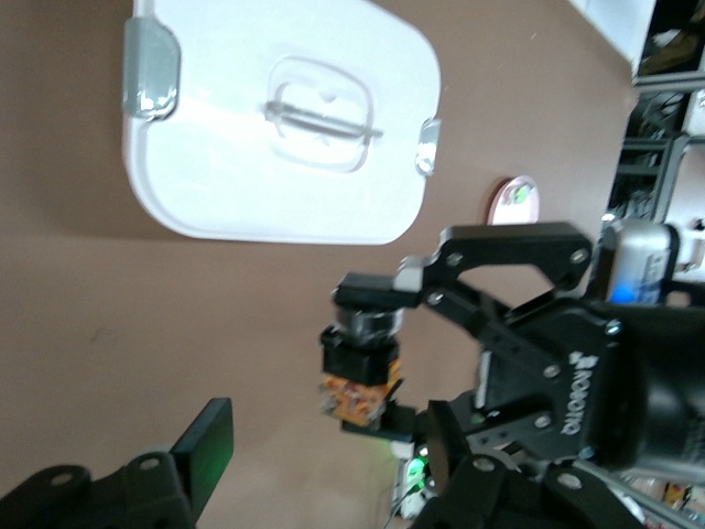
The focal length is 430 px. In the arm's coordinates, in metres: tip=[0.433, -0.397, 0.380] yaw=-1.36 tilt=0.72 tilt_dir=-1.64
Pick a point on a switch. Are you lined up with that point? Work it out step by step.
Switch: at (360, 379)
Where the gripper would land if lowered vertically: (111, 258)
Offset right in the picture ≈ 0.035 m
Offset up in the picture ≈ -0.001 m
Picture right, in the arm's axes = (cos(yaw), sin(yaw)) = (cos(-1.36), sin(-1.36)) = (0.209, -0.978)
Picture up, in the arm's axes = (-sin(yaw), cos(yaw)) = (0.978, 0.209)
Move = offset right * picture right + offset up * picture up = 0.035 * (0.209, -0.978) + (-0.001) * (0.978, 0.209) = (0.006, -0.034) m
Target = tip + move = (0.433, -0.397) + (0.006, -0.034) = (0.439, -0.431) m
Distance to move = sqrt(0.006^2 + (-0.034)^2) = 0.035 m
Lined up (within 0.02 m)? 0.035 >= 0.02, so no
